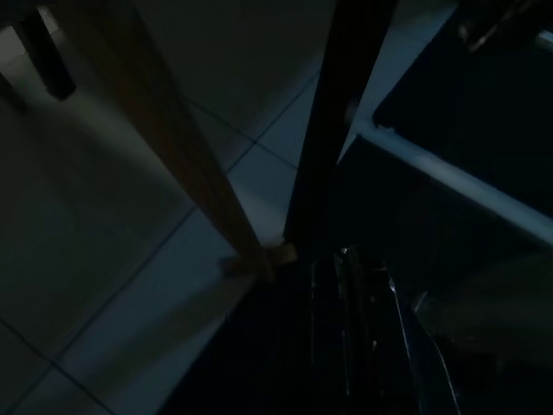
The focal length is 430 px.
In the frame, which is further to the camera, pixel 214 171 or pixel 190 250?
pixel 190 250

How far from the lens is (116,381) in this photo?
2.367 feet

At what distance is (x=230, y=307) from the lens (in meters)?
0.791

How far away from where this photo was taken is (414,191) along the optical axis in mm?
930

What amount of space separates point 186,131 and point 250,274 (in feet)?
1.598

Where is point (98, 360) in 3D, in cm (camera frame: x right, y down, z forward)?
(-29.8, 25.7, 73.5)

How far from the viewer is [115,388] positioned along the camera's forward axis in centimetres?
71.8

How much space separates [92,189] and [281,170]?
38.2 cm

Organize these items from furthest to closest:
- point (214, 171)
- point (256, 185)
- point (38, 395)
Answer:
point (256, 185), point (38, 395), point (214, 171)

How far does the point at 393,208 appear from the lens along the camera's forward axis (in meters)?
0.905

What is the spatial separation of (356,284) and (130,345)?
74.8 cm

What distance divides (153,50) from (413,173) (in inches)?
29.72

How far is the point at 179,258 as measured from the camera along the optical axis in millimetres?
828

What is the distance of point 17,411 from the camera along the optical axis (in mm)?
690

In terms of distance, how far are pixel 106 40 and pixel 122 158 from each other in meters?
0.658

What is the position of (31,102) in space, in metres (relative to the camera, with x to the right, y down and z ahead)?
(-0.522, -0.223, 0.933)

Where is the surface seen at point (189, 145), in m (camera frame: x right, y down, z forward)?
(-0.078, -0.057, 0.390)

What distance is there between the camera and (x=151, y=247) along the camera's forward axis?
824 mm

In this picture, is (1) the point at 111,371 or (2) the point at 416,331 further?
(1) the point at 111,371

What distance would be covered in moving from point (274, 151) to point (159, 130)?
0.595m

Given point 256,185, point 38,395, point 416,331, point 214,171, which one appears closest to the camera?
point 416,331

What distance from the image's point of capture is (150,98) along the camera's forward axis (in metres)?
0.328
